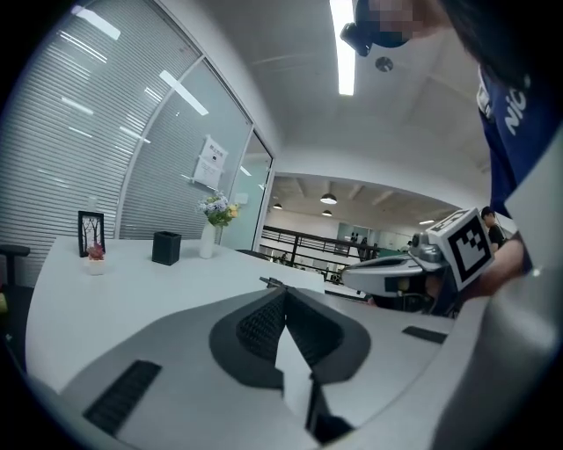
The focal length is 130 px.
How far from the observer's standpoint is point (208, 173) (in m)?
1.164

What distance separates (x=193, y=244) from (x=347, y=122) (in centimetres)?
327.3

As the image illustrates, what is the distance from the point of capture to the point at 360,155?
2.108m

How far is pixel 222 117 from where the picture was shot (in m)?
1.103

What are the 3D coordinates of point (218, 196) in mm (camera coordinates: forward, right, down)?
(637, -334, -149)

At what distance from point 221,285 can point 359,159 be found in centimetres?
274.5

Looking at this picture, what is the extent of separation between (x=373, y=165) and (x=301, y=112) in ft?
6.000

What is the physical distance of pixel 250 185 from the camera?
2068 mm

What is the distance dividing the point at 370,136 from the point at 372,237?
3.034 meters

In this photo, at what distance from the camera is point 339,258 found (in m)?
2.887

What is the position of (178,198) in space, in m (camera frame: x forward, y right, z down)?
(0.928, -0.877, -0.226)

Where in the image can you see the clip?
[271,282]

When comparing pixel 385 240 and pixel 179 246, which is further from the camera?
pixel 385 240

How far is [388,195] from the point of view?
364.8 cm

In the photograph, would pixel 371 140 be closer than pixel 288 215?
Yes

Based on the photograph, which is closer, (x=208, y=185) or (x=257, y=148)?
(x=208, y=185)

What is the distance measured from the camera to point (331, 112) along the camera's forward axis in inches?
83.94

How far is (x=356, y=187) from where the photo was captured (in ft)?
12.651
